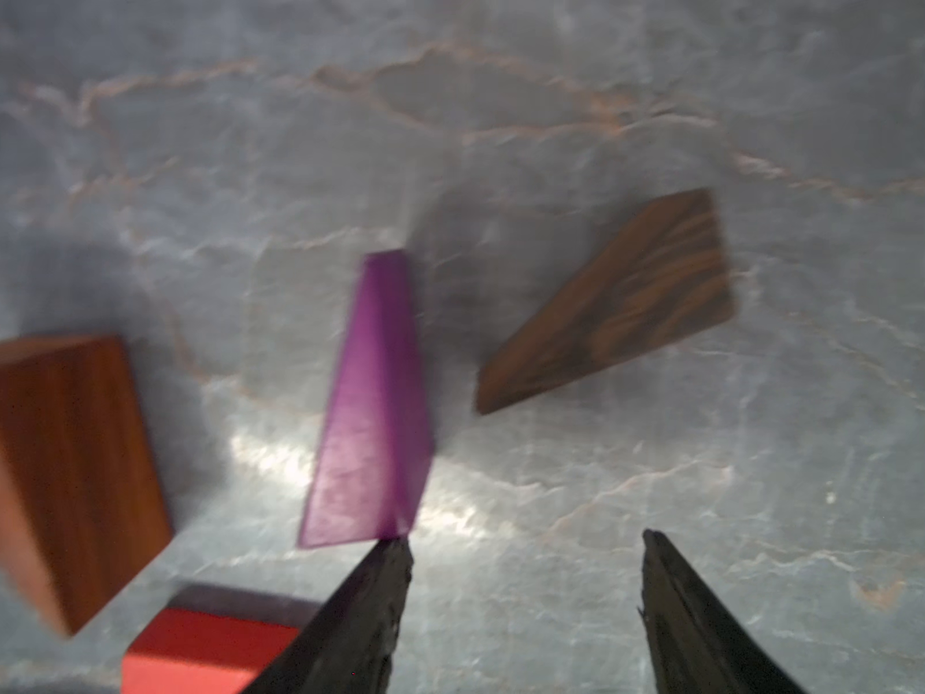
range to the purple wedge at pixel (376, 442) from gripper tips (centimeters): 4.5
